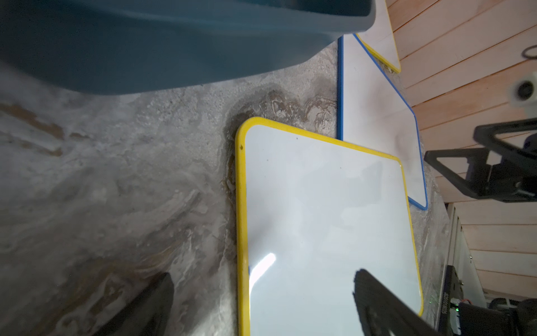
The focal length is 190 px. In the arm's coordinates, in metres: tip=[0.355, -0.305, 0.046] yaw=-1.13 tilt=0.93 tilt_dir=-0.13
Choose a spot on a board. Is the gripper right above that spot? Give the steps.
Board: pixel (323, 211)
Where the gripper would land: (236, 269)
Gap right in the picture ~ 0.087 m
Gap up in the picture ~ 0.036 m
Picture right, in the arm's axes = (cos(yaw), sin(yaw)) = (cos(-1.13), sin(-1.13)) = (0.427, -0.904)
Picture up, in the arm's axes = (-sin(yaw), cos(yaw)) = (0.904, 0.427)
Move = gap right * picture right + gap up * picture up = 0.087 * (0.427, -0.904) + 0.036 * (0.904, 0.427) = (0.070, -0.063) m
Goal = tip + move = (0.355, -0.305) + (0.070, -0.063) = (0.425, -0.368) m
Distance to move = sqrt(0.070**2 + (-0.063)**2) = 0.094 m
Lined up (within 0.02 m)? 0.094 >= 0.02, so no
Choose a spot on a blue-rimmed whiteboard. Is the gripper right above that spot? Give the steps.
Blue-rimmed whiteboard: pixel (377, 124)
Where the gripper would land: (236, 269)
Gap right in the picture ~ 0.238 m
Gap up in the picture ~ 0.170 m
Picture right, in the arm's axes = (cos(yaw), sin(yaw)) = (cos(-1.13), sin(-1.13)) = (0.427, -0.904)
Picture up, in the arm's axes = (-sin(yaw), cos(yaw)) = (0.904, 0.427)
Move = gap right * picture right + gap up * picture up = 0.238 * (0.427, -0.904) + 0.170 * (0.904, 0.427) = (0.255, -0.143) m
Goal = tip + move = (0.355, -0.305) + (0.255, -0.143) = (0.610, -0.448) m
Distance to move = sqrt(0.255**2 + (-0.143)**2) = 0.292 m
Lined up (within 0.02 m)? 0.292 >= 0.02, so no
